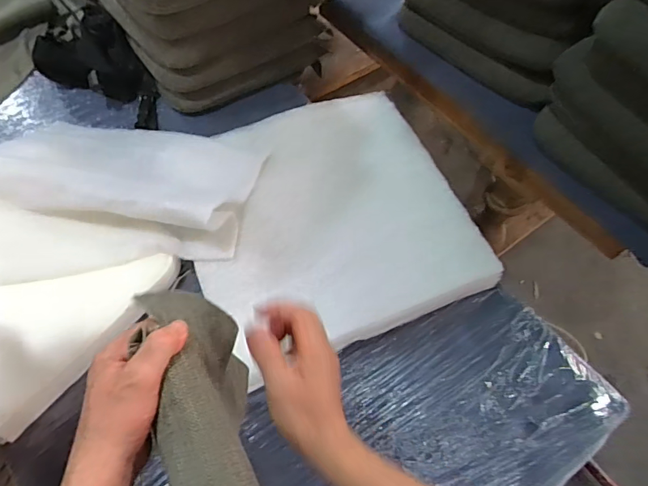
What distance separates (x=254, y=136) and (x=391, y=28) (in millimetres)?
488

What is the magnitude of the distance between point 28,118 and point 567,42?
1.204 metres

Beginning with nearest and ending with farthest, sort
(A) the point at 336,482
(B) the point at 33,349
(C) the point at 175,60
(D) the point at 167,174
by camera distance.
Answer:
(A) the point at 336,482 < (B) the point at 33,349 < (D) the point at 167,174 < (C) the point at 175,60

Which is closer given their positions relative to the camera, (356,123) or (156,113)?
(356,123)

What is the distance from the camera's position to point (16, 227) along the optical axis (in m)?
0.855

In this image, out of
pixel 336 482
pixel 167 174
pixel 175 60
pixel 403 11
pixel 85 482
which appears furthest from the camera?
pixel 403 11

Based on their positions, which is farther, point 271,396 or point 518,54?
point 518,54

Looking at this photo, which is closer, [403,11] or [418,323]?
[418,323]

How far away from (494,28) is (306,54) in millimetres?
475

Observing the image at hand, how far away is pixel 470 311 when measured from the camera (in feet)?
2.774

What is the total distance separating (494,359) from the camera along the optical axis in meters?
0.803

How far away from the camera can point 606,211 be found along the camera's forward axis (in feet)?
2.629

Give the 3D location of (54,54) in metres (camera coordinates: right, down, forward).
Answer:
(-0.666, -0.466, 1.085)

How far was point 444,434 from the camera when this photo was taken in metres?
0.744

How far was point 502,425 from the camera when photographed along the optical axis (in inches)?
29.47

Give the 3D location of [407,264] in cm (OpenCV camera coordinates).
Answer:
(16.1, 4.1, 85.2)

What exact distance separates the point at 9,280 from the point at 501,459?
0.935 m

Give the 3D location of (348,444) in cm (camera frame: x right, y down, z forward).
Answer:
(2.2, 18.0, 39.3)

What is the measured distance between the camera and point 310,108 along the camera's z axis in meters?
1.003

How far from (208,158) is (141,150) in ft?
0.472

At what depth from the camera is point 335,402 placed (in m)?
0.405

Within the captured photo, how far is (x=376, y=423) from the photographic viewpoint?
747 millimetres

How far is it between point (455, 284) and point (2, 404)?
2.593ft
